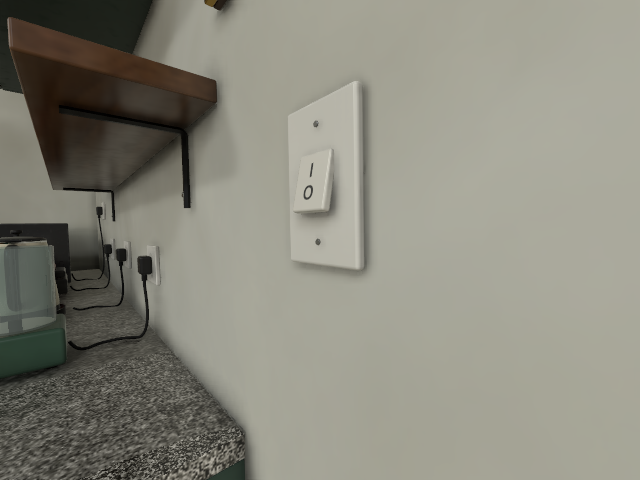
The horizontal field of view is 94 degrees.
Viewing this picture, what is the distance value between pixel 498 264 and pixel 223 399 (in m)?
0.391

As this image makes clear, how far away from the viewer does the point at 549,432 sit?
125 mm

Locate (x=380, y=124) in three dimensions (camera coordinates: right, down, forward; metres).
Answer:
(0.037, -0.071, 0.184)

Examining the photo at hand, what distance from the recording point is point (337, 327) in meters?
0.221

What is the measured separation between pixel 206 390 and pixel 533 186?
47.4 centimetres

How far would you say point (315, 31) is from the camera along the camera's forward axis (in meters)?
0.225

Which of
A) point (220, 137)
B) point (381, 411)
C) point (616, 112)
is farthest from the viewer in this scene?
point (220, 137)

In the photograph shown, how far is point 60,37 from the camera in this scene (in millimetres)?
271

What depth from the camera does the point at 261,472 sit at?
0.324 meters

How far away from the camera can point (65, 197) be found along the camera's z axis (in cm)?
172.0

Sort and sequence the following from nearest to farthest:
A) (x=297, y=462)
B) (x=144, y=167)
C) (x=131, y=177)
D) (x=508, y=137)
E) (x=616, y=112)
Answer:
(x=616, y=112) < (x=508, y=137) < (x=297, y=462) < (x=144, y=167) < (x=131, y=177)

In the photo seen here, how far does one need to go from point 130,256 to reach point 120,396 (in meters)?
0.587

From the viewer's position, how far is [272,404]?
0.981 feet

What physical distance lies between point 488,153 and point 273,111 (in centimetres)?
19.8

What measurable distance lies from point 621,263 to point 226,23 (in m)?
0.408

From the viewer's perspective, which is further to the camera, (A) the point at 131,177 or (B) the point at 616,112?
(A) the point at 131,177

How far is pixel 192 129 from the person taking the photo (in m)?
0.443

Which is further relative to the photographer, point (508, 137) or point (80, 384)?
point (80, 384)

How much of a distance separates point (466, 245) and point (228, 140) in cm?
29.7

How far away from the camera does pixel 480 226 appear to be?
0.142 metres

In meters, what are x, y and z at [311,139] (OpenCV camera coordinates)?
(-0.006, -0.075, 0.222)

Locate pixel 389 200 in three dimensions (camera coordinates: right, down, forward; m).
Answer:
(0.042, -0.024, 0.181)
